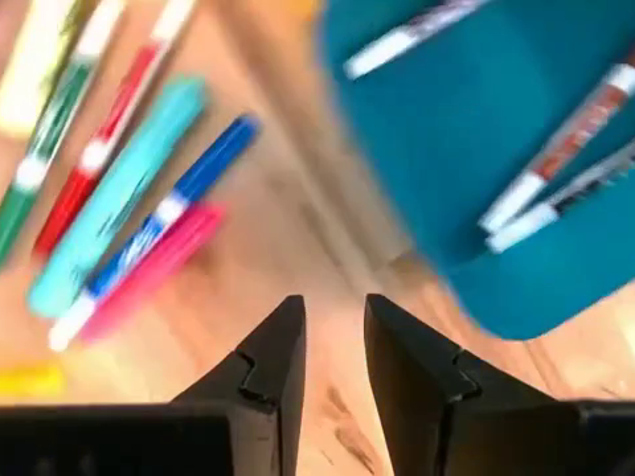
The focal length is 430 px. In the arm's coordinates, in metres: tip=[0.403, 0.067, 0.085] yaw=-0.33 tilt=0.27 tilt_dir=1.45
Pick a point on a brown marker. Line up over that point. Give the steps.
Brown marker: pixel (626, 78)
Going straight down, the gripper lands at: (327, 262)
Error right in the picture ≈ 0.126 m
Error up in the picture ≈ 0.081 m
Picture right, in the arm's axes = (cos(yaw), sin(yaw)) = (cos(-0.33), sin(-0.33)) = (0.946, -0.324)
Picture up, in the arm's axes = (-sin(yaw), cos(yaw)) = (0.324, 0.946)
Move = error right * picture right + error up * picture up = 0.126 * (0.946, -0.324) + 0.081 * (0.324, 0.946) = (0.145, 0.036) m
Target = tip + move = (0.403, 0.067) + (0.145, 0.036) = (0.548, 0.103) m
Distance to move = sqrt(0.145^2 + 0.036^2) = 0.149 m
Lined up to begin with (within 0.02 m)? 0.149 >= 0.02, so no
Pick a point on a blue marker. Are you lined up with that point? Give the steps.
Blue marker: pixel (193, 184)
Going straight down, the gripper lands at: (327, 262)
Error right in the picture ≈ -0.058 m
Error up in the picture ≈ 0.035 m
Picture right, in the arm's axes = (cos(yaw), sin(yaw)) = (cos(-0.33), sin(-0.33)) = (0.946, -0.324)
Picture up, in the arm's axes = (-sin(yaw), cos(yaw)) = (0.324, 0.946)
Move = error right * picture right + error up * picture up = -0.058 * (0.946, -0.324) + 0.035 * (0.324, 0.946) = (-0.044, 0.052) m
Target = tip + move = (0.403, 0.067) + (-0.044, 0.052) = (0.359, 0.119) m
Distance to move = sqrt((-0.044)^2 + 0.052^2) = 0.068 m
Lined up (within 0.02 m)? 0.068 >= 0.02, so no
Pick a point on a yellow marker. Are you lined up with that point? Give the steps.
Yellow marker: pixel (49, 32)
Going straight down, the gripper lands at: (327, 262)
Error right in the picture ≈ -0.118 m
Error up in the picture ≈ 0.099 m
Picture right, in the arm's axes = (cos(yaw), sin(yaw)) = (cos(-0.33), sin(-0.33)) = (0.946, -0.324)
Picture up, in the arm's axes = (-sin(yaw), cos(yaw)) = (0.324, 0.946)
Move = error right * picture right + error up * picture up = -0.118 * (0.946, -0.324) + 0.099 * (0.324, 0.946) = (-0.080, 0.132) m
Target = tip + move = (0.403, 0.067) + (-0.080, 0.132) = (0.323, 0.199) m
Distance to move = sqrt((-0.080)^2 + 0.132^2) = 0.154 m
Lined up (within 0.02 m)? 0.154 >= 0.02, so no
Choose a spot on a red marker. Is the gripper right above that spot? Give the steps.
Red marker: pixel (85, 176)
Going straight down, the gripper lands at: (327, 262)
Error right in the picture ≈ -0.107 m
Error up in the picture ≈ 0.038 m
Picture right, in the arm's axes = (cos(yaw), sin(yaw)) = (cos(-0.33), sin(-0.33)) = (0.946, -0.324)
Picture up, in the arm's axes = (-sin(yaw), cos(yaw)) = (0.324, 0.946)
Move = error right * picture right + error up * picture up = -0.107 * (0.946, -0.324) + 0.038 * (0.324, 0.946) = (-0.089, 0.071) m
Target = tip + move = (0.403, 0.067) + (-0.089, 0.071) = (0.314, 0.138) m
Distance to move = sqrt((-0.089)^2 + 0.071^2) = 0.114 m
Lined up (within 0.02 m)? 0.114 >= 0.02, so no
